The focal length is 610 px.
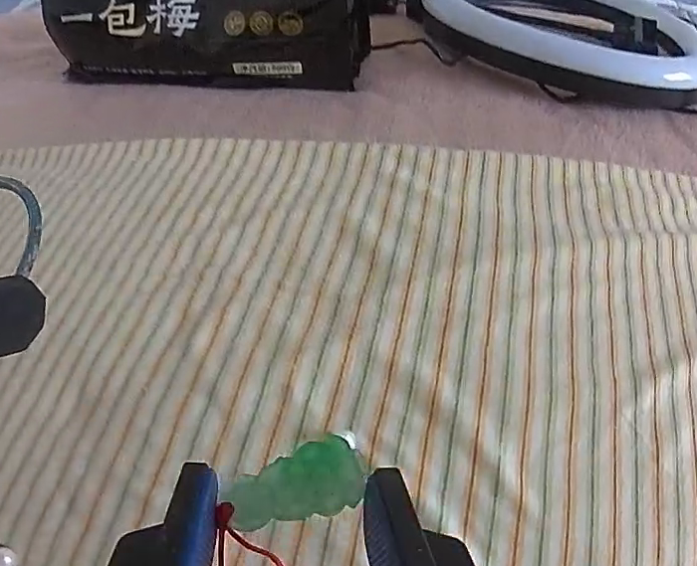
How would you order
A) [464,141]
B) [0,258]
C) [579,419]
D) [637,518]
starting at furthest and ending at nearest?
[464,141], [0,258], [579,419], [637,518]

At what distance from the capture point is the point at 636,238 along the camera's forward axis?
11.23 inches

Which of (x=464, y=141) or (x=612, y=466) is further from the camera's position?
(x=464, y=141)

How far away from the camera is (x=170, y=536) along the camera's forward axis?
0.084m

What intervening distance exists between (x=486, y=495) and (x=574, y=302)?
0.333 feet

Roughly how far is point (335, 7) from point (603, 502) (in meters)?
0.312

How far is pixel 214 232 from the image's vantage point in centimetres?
29.7

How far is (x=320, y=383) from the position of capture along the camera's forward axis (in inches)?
9.34

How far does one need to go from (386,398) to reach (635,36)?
1.271 feet

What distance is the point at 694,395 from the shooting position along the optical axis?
0.745 feet

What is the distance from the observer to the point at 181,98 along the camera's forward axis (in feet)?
1.312

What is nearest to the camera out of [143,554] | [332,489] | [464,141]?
[143,554]

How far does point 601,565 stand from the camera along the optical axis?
183 mm

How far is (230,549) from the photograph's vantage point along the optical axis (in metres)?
0.191

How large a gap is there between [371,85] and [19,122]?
0.256 meters

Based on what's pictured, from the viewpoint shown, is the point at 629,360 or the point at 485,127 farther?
the point at 485,127

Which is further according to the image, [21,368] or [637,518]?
[21,368]

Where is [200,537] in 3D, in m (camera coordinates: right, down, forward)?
(-0.023, 0.041, 0.090)

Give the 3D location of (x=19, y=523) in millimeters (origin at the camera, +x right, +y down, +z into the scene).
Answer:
(-121, 89, 192)

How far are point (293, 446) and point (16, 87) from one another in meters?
0.402

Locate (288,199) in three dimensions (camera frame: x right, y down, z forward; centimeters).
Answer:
(-3.1, -4.3, 31.2)

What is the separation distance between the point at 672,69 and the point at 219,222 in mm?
329

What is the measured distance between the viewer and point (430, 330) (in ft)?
0.828
